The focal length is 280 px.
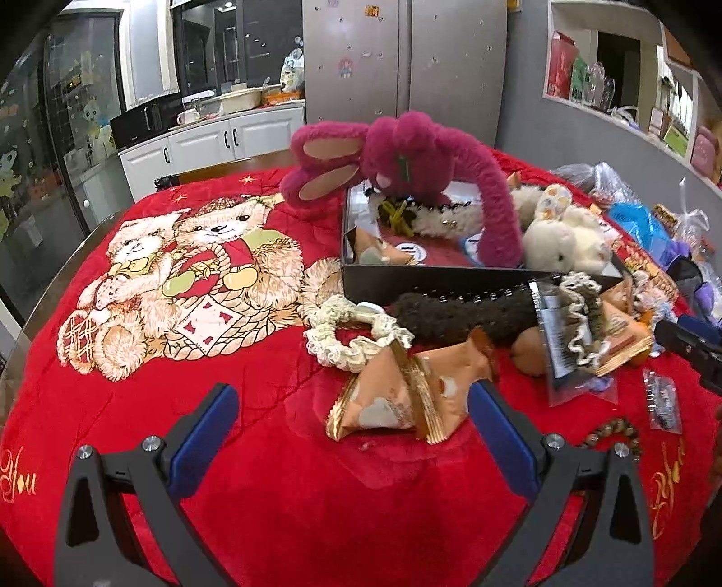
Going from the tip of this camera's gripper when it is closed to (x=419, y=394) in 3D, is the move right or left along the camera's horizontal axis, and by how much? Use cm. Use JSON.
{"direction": "right", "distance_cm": 3.3}

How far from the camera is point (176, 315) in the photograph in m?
0.200

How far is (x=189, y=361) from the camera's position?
0.562 feet

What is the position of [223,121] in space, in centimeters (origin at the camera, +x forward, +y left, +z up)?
(122.8, 75.6, 104.5)

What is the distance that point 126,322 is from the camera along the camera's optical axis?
7.58 inches

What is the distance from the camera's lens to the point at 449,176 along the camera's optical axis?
0.753 feet

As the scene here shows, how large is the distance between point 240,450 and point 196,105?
6.671 feet

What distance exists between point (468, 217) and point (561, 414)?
0.175 metres

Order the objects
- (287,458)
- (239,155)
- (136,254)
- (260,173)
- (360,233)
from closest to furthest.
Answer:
1. (287,458)
2. (360,233)
3. (136,254)
4. (260,173)
5. (239,155)

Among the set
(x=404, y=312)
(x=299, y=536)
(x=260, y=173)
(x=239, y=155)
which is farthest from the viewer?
(x=239, y=155)

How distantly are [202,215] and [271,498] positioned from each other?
344mm

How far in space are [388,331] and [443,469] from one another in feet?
0.294

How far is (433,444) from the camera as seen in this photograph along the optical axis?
0.443ft

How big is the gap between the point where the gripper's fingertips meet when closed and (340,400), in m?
0.027

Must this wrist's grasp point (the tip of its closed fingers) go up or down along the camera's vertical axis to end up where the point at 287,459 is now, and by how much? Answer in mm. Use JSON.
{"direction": "down", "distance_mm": 50}

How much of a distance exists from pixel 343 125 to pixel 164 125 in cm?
179.0

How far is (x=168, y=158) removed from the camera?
1290 millimetres

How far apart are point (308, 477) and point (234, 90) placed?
192.9 centimetres

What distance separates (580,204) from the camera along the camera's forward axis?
0.353 metres

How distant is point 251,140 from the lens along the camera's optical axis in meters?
1.338

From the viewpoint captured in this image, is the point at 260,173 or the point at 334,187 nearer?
the point at 334,187

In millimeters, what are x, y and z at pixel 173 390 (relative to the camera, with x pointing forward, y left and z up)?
(154, 124, -61)

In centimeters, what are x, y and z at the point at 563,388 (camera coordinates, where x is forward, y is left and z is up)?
(13.1, -13.0, -5.4)

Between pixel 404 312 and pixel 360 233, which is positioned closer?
pixel 404 312

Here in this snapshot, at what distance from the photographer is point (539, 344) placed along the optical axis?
14.8 cm

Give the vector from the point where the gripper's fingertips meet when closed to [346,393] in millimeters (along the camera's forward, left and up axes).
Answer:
(23, 4, -17)
